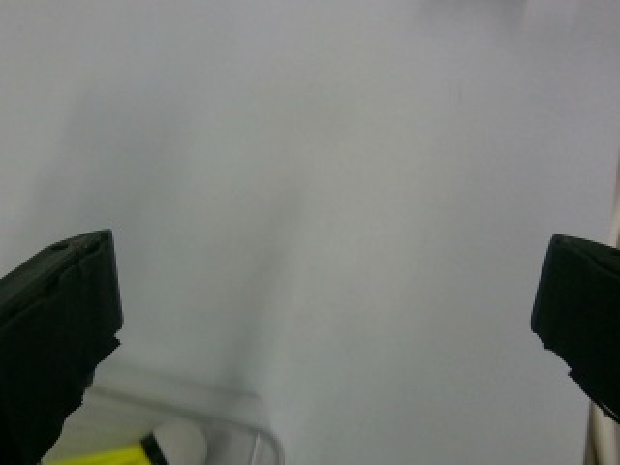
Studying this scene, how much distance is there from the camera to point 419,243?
24.2cm

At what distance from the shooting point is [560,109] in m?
0.28

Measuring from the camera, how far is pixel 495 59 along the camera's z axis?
275 millimetres

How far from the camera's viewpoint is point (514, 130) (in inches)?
10.49

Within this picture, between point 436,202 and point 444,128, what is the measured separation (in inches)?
1.86

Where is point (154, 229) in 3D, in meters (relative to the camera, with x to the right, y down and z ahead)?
(-0.083, -0.002, 0.219)

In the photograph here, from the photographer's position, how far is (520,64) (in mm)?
277

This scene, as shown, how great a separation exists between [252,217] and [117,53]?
125 mm

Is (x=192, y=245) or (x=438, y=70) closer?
(x=192, y=245)

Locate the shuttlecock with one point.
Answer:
[130, 454]

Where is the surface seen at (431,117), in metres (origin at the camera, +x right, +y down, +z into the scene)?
(0.073, -0.070, 0.259)

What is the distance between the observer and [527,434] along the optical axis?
9.03 inches

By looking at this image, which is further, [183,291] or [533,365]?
[533,365]

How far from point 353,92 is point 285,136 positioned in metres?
0.05

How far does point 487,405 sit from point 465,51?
0.21 metres

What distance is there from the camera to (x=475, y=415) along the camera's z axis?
227 mm

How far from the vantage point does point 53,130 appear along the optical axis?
22.1 cm

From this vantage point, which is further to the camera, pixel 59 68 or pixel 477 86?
pixel 477 86
